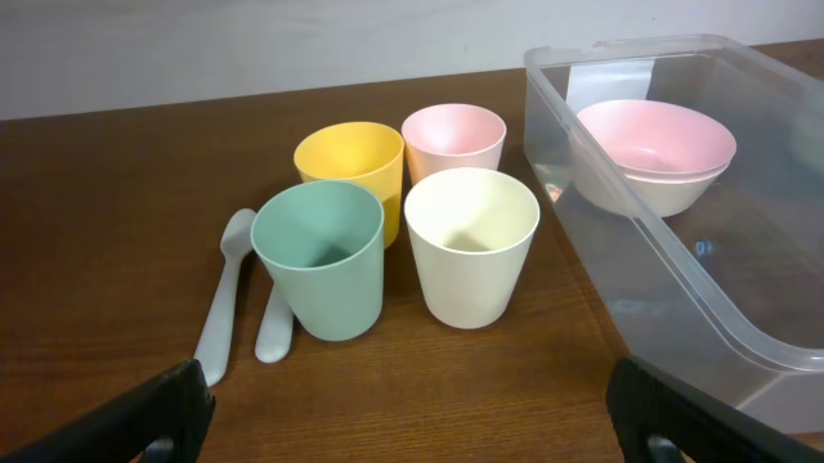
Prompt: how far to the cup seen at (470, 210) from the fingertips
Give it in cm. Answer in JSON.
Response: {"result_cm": 19.3}

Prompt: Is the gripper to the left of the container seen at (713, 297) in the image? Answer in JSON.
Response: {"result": true}

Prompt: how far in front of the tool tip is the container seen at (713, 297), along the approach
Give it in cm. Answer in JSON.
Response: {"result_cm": 7.2}

